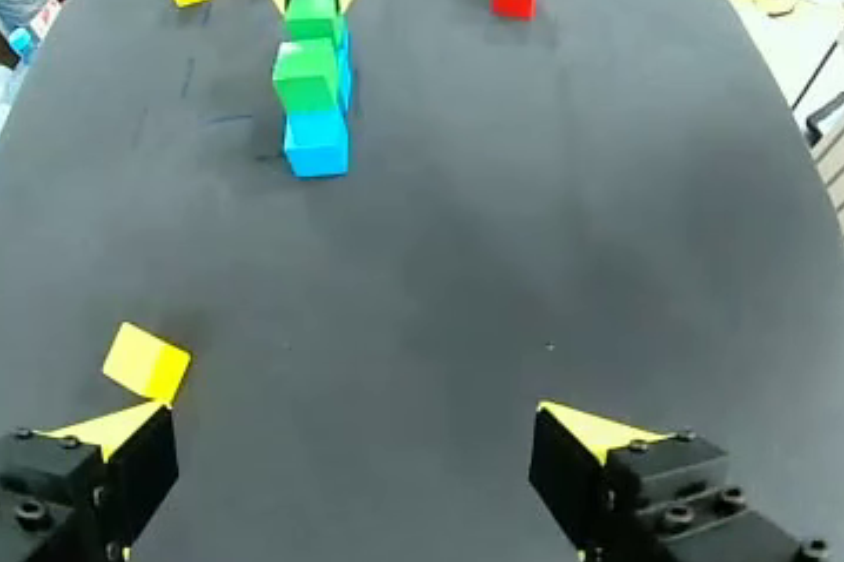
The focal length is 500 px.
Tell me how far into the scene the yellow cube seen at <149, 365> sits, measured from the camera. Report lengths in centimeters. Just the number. 22.4
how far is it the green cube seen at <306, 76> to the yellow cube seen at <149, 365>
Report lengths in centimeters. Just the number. 16.8
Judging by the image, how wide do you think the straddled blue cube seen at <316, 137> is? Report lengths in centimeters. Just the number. 3.5
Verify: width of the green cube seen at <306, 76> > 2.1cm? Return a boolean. true
